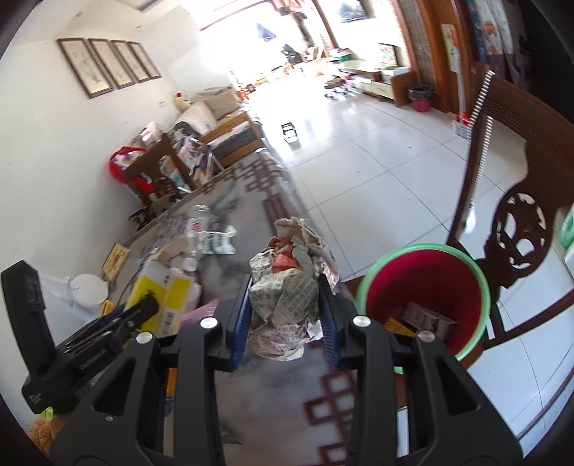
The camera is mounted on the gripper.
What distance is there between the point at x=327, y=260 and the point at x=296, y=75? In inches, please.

203.2

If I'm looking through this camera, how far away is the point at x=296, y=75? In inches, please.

160.0

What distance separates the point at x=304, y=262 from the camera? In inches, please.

4.8

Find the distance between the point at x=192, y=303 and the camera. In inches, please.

14.3

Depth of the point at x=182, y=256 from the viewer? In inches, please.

20.9

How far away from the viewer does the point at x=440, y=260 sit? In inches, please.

14.0

